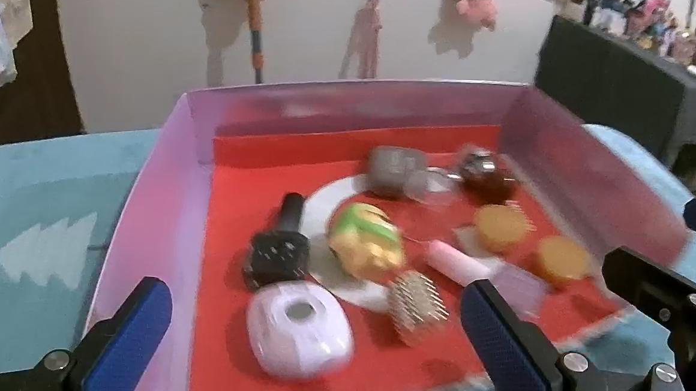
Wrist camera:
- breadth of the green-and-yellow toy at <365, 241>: 3.6 cm
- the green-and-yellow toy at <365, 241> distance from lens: 19.4 cm
